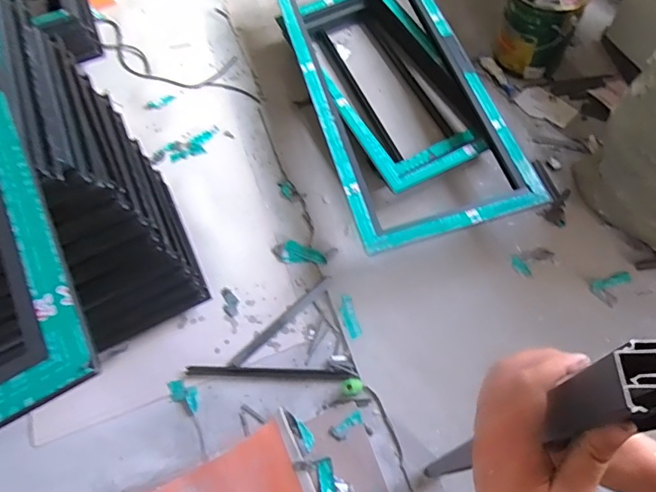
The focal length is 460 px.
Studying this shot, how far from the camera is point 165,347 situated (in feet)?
4.80

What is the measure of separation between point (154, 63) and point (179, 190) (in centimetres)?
70.1

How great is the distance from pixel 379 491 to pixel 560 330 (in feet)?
2.44

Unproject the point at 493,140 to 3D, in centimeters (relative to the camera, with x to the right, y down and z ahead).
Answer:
(55.4, -35.3, 150.6)

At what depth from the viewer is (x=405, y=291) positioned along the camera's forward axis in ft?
4.99

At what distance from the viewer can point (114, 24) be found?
215.8 cm

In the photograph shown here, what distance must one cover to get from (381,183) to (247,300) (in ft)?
2.01

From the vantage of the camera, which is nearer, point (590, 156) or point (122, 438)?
point (122, 438)

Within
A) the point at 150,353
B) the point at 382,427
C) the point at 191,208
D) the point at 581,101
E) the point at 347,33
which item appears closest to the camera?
the point at 382,427

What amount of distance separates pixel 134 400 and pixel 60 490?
0.928 ft

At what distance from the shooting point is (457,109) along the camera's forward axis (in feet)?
5.81

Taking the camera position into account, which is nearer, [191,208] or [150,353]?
[150,353]

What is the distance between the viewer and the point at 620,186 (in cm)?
140.7

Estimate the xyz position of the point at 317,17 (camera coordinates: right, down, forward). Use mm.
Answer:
(-40, -969, 1977)

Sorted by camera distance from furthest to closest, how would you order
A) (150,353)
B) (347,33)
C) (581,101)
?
(347,33)
(581,101)
(150,353)

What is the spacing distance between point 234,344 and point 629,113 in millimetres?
1330

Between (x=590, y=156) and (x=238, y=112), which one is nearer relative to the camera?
(x=590, y=156)

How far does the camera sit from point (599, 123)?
1772 millimetres

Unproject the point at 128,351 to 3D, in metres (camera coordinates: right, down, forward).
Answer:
(-0.586, 0.312, 1.420)

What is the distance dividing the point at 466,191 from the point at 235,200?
32.74 inches

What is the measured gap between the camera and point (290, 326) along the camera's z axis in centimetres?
146.7

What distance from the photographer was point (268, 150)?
1782mm

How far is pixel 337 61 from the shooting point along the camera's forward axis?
1.96 metres
